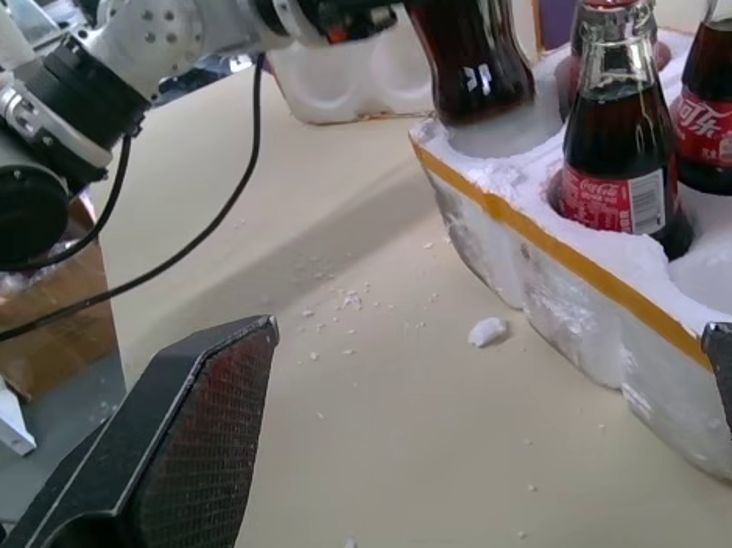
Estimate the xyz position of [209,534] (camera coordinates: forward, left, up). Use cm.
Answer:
(7.2, 1.8, -3.1)

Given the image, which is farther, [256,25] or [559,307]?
[256,25]

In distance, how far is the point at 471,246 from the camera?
37.2cm

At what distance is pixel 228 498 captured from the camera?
78mm

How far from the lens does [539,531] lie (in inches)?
10.74

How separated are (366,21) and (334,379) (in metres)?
0.21

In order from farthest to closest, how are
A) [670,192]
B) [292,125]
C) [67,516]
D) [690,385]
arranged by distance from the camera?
1. [292,125]
2. [670,192]
3. [690,385]
4. [67,516]

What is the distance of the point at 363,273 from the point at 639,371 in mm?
232

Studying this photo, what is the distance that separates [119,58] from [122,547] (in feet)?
1.15

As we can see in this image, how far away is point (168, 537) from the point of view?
0.207 ft

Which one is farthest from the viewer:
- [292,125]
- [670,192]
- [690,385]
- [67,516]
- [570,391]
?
[292,125]

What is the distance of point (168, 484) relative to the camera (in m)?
0.06

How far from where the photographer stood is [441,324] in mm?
388

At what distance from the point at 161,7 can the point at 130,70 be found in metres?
0.04

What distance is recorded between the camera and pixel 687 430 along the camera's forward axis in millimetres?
247

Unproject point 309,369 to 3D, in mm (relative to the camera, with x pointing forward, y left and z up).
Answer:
(394, 36, -62)

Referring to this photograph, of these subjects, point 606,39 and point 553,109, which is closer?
point 606,39

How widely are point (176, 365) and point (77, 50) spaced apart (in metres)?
0.33

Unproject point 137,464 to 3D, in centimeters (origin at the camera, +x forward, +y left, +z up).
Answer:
(6.1, 2.3, -1.9)

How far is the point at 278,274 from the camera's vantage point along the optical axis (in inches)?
18.92

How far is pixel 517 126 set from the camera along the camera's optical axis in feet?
1.09

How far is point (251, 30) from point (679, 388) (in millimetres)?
304

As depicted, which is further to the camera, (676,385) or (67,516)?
(676,385)
